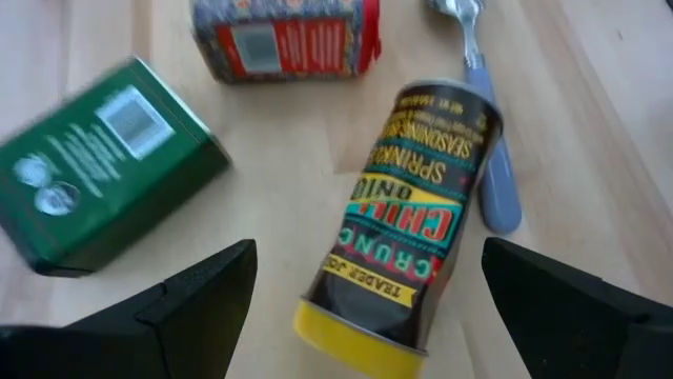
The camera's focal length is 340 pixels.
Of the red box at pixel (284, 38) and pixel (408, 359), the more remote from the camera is the red box at pixel (284, 38).
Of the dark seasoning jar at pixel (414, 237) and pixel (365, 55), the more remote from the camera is pixel (365, 55).
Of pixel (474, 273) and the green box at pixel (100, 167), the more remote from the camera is pixel (474, 273).
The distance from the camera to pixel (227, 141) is one hundred seventy-six millimetres.
